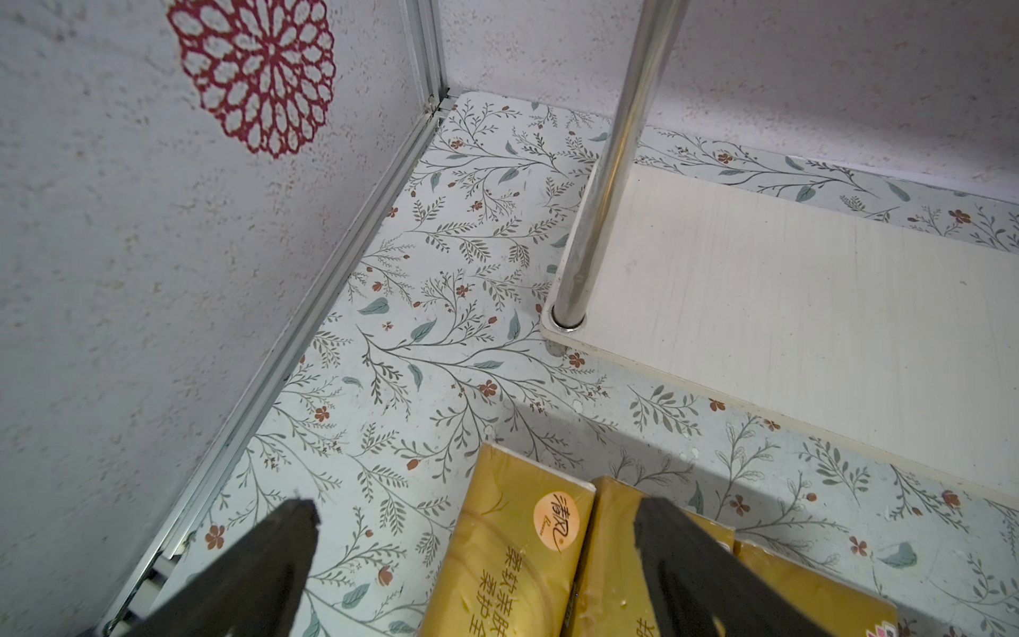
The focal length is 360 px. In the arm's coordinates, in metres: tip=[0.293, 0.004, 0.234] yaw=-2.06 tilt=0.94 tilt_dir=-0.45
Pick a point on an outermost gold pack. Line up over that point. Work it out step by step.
Outermost gold pack: pixel (504, 582)
Where the gripper would land: (498, 512)
Gap right in the image: about 0.004 m
Gap up in the image: about -0.034 m
Image right, in the arm's axes = (cos(yaw), sin(yaw)) = (cos(-2.06), sin(-2.06)) = (-0.470, -0.883)
Image up, in the arm's axes = (-sin(yaw), cos(yaw)) = (0.883, -0.470)
Move = gap right * image right + gap up * image up = 0.004 * (-0.470, -0.883) + (-0.034) * (0.883, -0.470) = (-0.032, 0.012) m
Target = tip + move = (0.293, 0.004) + (-0.032, 0.012) = (0.261, 0.016) m
Length of the move = sqrt((-0.032)^2 + 0.012^2) = 0.034 m
Lined up already (within 0.02 m)? 0.034 >= 0.02, so no
